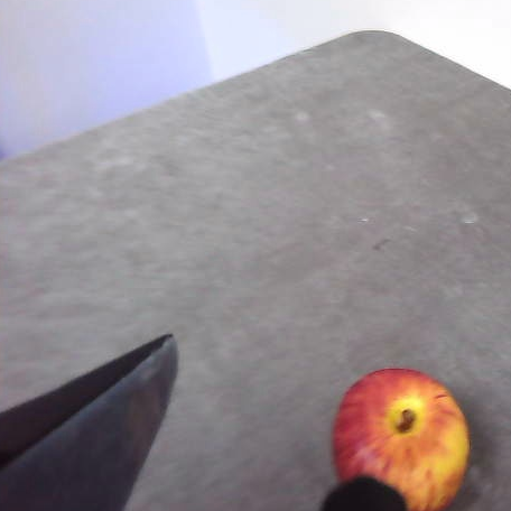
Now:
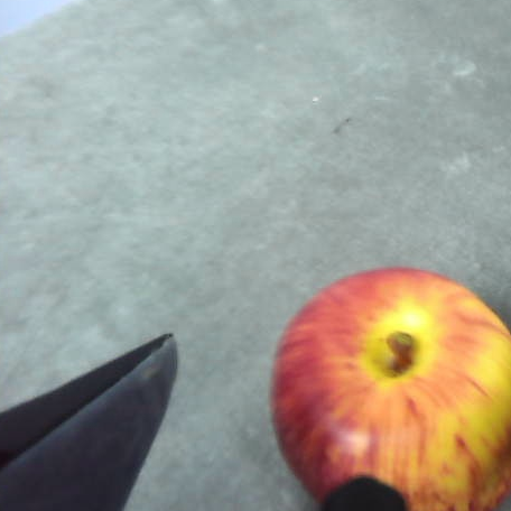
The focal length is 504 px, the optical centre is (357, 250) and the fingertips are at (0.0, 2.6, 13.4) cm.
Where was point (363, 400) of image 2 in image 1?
[385, 443]
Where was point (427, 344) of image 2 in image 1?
[421, 419]
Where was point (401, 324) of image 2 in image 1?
[410, 405]
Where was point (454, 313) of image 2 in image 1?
[437, 405]
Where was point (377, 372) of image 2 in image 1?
[393, 429]
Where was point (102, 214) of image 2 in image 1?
[211, 279]
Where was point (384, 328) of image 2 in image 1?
[401, 405]
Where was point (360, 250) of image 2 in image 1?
[382, 340]
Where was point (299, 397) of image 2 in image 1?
[351, 435]
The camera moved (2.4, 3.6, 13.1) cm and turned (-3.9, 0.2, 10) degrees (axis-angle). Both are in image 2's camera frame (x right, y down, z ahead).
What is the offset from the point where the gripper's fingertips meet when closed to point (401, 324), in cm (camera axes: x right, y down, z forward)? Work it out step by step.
Same point in image 1: (410, 405)
Lens distortion: small
Corrected for the turn = (410, 405) rotated by (3.9, -0.2, -10) degrees = (430, 357)
Shift in y = 357 − 324 = 33 px
Pixels from centre = 357 − 250 = 107 px
Depth = (focal length × move down − pixels from centre × move ahead) / shift = (504 × 3.6 − 107 × 13.1) / 33 = (1814.4 − 1401.7) / 33 = 412.7 / 33 = 12.5 cm
Right of the camera = (x − centre x) × depth / focal length = (401 − 357) × 12.5 / 504 = 1.1 cm
Down from the camera = (y − centre y) × depth / focal length = (324 − 250) × 12.5 / 504 = 1.8 cm
Offset = (right, down, depth) − fingertips = (1.1, 1.8, 12.5) − (0.0, 2.6, 13.4) = (1.1, -0.8, -0.9) cm
Is that point where the fingertips would close? maybe
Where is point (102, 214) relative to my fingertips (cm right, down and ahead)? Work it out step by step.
Same point in image 1: (211, 279)
Lens distortion: small
Corrected for the turn = (211, 279) rotated by (3.9, -0.2, -10) degrees = (214, 270)
Shift in x = 214 − 102 = 112 px
Pixels from centre = 214 − 357 = -143 px
Depth = (focal length × move right − pixels from centre × move ahead) / shift = (504 × 2.4 − (-143) × 13.1) / 112 = (1209.6 − (-1873.3)) / 112 = 3082.9 / 112 = 27.5 cm
Right of the camera = (x − centre x) × depth / focal length = (102 − 357) × 27.5 / 504 = -13.9 cm
Down from the camera = (y − centre y) × depth / focal length = (214 − 250) × 27.5 / 504 = -2.0 cm
Offset = (right, down, depth) − fingertips = (-13.9, -2.0, 27.5) − (0.0, 2.6, 13.4) = (-13.9, -4.6, 14.1) cm
Is that point where the fingertips would close? no
